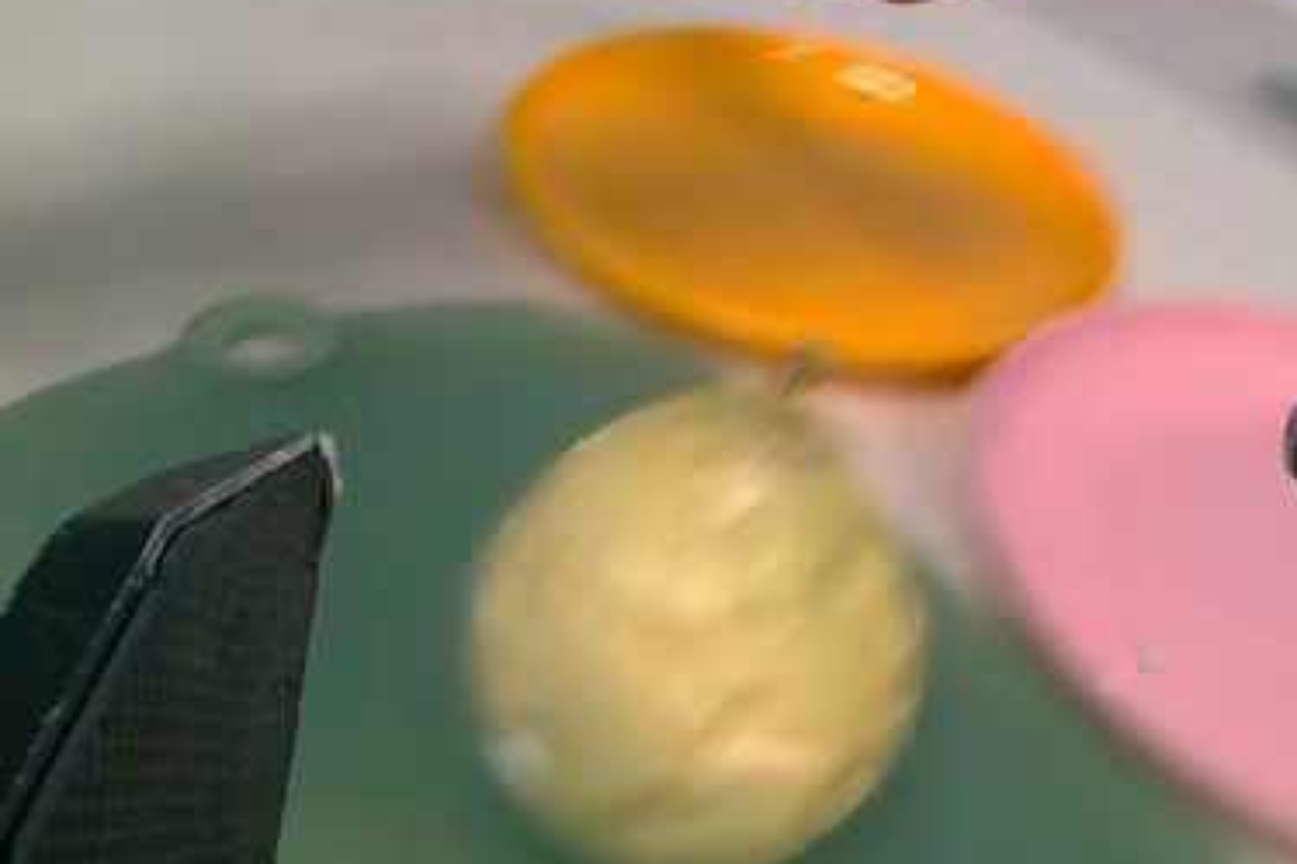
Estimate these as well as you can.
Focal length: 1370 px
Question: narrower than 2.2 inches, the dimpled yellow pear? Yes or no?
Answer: No

